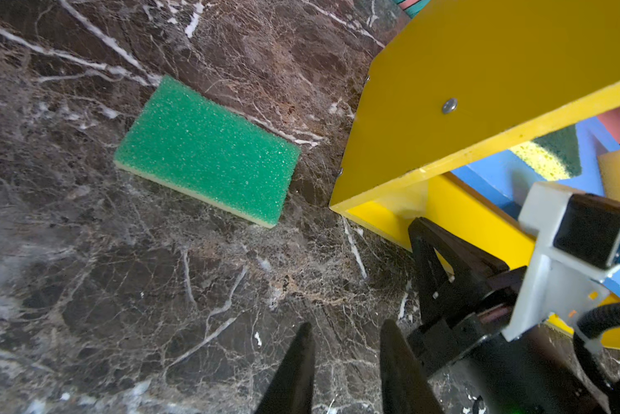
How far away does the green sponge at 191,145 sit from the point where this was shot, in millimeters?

202 mm.

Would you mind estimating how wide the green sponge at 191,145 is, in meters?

0.068 m

